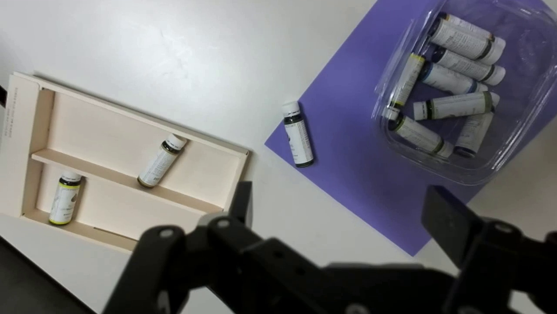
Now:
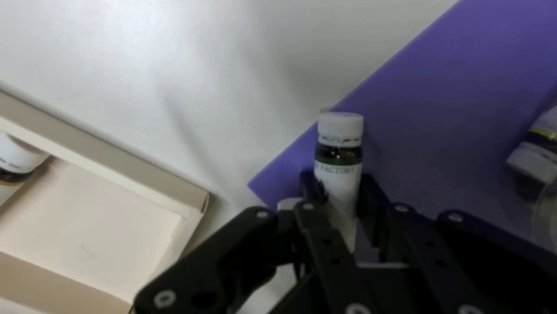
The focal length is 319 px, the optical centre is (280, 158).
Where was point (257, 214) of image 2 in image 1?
on the gripper
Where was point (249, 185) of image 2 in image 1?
[265, 143]
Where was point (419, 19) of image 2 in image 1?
[323, 61]
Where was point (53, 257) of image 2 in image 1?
[188, 188]
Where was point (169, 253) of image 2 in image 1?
[236, 175]
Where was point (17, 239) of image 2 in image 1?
[174, 182]
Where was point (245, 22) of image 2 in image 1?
[252, 76]
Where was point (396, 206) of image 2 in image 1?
on the gripper
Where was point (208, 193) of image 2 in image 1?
[248, 150]
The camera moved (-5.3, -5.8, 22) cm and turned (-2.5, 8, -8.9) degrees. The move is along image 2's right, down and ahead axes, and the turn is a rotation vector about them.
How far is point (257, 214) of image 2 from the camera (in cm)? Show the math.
Match in image 1: it moves with the camera, so can't triangulate
Estimated depth ≈ 11.9 cm
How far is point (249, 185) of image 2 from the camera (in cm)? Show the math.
Match in image 1: (265, 143)
Lens distortion: small
Without the rotation = (265, 143) rotated by (2.5, -8, 8.9) degrees = (223, 123)
Shift in y = 123 - 185 = -62 px
Pixels from centre = 123 - 158 = -35 px
Depth = (focal length * move down - pixels from centre * move ahead) / shift = (319 * (-5.8) - (-35) * 22) / (-62) = (-1850.2 - (-770)) / (-62) = -1080.2 / (-62) = 17.4 cm
